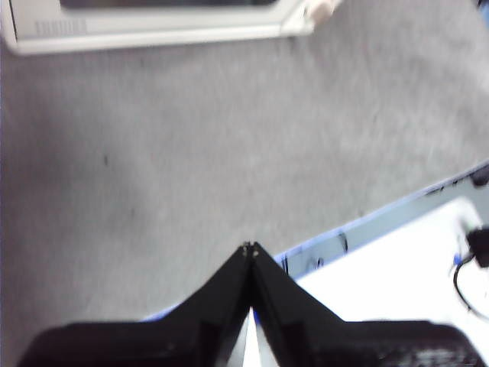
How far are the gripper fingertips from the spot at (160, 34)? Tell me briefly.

31.2 centimetres, roughly.

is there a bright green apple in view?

no, there isn't a green apple in view.

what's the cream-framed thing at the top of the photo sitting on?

it's sitting on a grey surface.

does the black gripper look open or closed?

the gripper looks closed, with its tips together.

